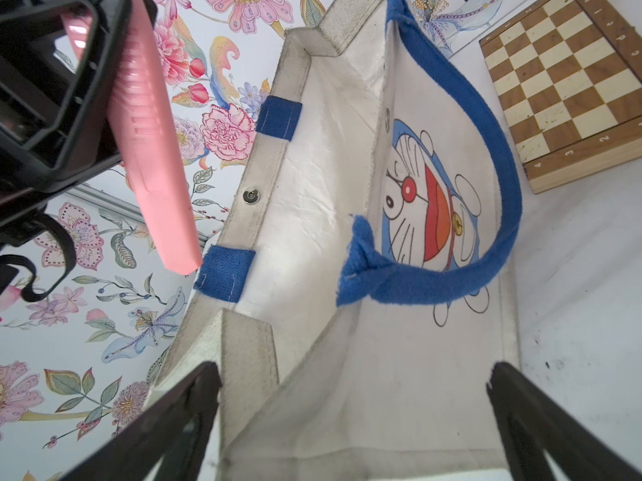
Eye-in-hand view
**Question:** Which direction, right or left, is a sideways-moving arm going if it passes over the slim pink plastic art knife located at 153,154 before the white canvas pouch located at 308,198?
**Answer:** right

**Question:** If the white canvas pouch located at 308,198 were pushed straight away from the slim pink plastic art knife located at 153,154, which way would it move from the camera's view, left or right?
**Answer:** right

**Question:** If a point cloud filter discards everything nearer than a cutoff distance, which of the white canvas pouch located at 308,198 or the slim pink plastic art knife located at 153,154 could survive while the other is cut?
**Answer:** the white canvas pouch

